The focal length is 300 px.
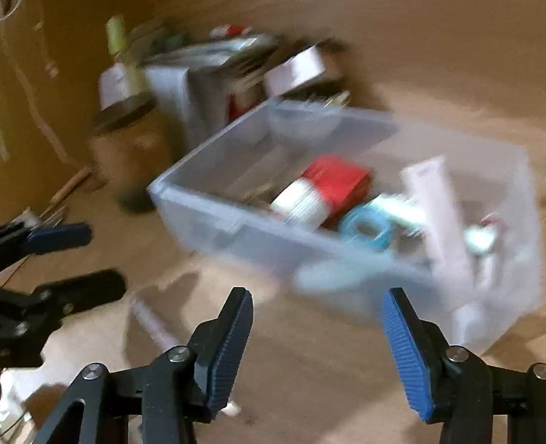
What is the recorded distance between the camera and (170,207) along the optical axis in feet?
0.725

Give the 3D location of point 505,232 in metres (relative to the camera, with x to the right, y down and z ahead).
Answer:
(0.180, 0.009, 0.187)

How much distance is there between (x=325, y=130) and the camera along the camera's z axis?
0.286 m

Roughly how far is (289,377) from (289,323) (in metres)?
0.040

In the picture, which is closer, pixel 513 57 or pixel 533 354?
pixel 533 354

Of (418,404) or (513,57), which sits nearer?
(418,404)

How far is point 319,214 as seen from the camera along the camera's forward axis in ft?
0.723

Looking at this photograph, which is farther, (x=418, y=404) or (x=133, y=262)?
(x=133, y=262)

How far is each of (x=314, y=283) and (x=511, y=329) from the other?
0.145 meters

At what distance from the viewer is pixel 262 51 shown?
0.317 meters

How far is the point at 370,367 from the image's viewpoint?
0.543 ft

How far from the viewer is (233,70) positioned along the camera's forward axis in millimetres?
313

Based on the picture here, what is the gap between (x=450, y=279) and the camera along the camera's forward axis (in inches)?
4.70

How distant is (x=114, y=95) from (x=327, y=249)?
0.349 m

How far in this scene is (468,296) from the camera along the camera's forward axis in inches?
4.59

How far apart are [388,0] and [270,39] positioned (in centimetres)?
15.6

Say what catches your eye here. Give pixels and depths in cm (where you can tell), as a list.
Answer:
- white tube (439, 209): 19.7 cm
- teal roll (368, 231): 23.2 cm
- red box (343, 181): 25.9 cm
- clear plastic storage bin (232, 209)

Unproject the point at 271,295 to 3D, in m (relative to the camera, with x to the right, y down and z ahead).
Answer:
(-0.002, 0.054, 0.221)
